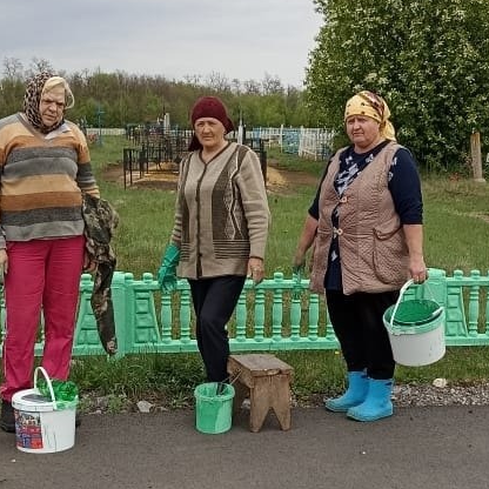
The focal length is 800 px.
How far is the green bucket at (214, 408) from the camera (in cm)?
425.8
